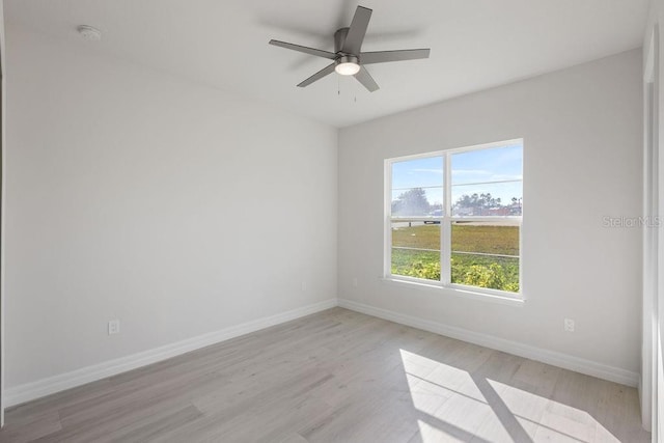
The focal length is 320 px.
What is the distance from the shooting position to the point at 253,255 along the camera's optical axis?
3902 mm

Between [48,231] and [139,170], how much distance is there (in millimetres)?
856

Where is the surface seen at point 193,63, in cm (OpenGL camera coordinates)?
(-129, 147, -294)

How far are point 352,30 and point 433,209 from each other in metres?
2.58

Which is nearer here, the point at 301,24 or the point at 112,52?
the point at 301,24

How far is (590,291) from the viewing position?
9.27 ft

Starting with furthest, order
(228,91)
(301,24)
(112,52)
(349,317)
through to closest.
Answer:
(349,317)
(228,91)
(112,52)
(301,24)

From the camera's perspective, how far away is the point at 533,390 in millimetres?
2570

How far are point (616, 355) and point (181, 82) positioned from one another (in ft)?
15.7

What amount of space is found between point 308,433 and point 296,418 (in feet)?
0.60

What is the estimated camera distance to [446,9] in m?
2.16

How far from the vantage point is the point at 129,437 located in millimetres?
2039

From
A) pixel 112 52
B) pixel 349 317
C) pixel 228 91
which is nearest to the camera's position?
pixel 112 52

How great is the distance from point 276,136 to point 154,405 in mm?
3110

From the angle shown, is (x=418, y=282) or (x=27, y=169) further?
(x=418, y=282)

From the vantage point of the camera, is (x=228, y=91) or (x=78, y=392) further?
(x=228, y=91)

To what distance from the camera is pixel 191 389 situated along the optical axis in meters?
2.59

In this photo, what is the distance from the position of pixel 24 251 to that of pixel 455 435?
339 centimetres

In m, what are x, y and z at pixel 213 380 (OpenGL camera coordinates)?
(-1.03, -1.38, -2.74)

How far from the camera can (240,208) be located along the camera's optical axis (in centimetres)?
377

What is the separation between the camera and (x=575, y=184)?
9.49ft

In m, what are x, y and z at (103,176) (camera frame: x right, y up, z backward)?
(-2.01, 0.39, -2.78)

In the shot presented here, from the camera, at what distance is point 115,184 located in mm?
2846
